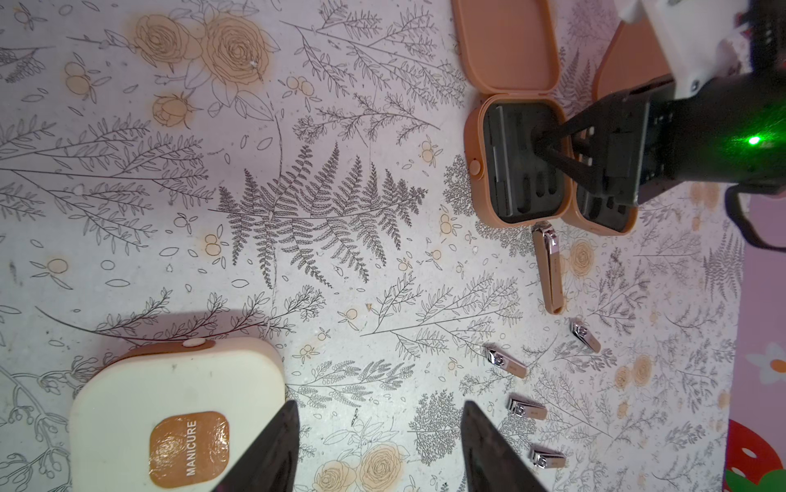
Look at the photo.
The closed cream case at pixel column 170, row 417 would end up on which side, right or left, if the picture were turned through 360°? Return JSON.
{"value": "left"}
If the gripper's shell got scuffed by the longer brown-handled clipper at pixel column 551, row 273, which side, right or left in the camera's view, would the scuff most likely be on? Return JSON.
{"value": "right"}
